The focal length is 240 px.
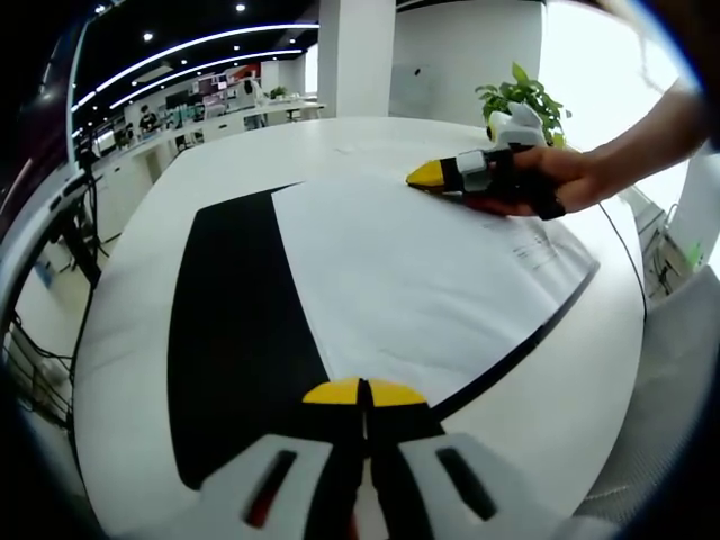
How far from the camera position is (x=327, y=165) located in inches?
14.60

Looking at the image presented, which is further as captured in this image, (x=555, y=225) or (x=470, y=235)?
(x=555, y=225)

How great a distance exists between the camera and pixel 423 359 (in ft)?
0.428

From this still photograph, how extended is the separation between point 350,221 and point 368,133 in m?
0.509

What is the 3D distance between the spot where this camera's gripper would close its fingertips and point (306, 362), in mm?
39

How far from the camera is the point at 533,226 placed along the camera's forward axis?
0.803 feet

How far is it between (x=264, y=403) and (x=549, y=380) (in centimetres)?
18.6

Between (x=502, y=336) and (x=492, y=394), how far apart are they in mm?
42

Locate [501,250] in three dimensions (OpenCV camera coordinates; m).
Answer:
(0.136, -0.019, 0.205)

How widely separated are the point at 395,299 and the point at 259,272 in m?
0.110

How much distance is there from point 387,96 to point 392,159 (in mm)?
2800

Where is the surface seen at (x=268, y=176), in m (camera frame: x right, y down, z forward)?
(-0.152, -0.152, 0.341)

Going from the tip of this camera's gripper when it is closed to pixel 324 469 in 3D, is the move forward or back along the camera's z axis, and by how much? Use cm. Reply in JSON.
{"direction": "back", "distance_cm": 6.8}

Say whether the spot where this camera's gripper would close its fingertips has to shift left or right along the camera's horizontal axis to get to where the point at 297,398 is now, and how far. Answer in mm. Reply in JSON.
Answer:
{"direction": "left", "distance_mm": 39}

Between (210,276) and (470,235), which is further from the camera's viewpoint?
(470,235)

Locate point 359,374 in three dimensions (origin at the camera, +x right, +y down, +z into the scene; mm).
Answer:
(-2, 58, 124)

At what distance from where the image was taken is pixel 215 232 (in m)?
0.224

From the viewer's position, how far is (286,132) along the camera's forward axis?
649 millimetres

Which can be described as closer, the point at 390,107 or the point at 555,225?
the point at 555,225

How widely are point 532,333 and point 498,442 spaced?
0.283ft

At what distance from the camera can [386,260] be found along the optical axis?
0.193m

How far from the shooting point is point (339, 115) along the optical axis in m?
2.323

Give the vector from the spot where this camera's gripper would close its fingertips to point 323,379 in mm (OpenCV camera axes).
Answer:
(-25, 3, 6)

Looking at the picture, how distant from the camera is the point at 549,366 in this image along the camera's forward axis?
122mm

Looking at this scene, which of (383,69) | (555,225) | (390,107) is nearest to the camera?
(555,225)

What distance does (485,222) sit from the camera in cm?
24.1

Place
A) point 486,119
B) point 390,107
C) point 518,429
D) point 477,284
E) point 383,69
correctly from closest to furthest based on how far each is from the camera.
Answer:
point 518,429 < point 477,284 < point 486,119 < point 383,69 < point 390,107
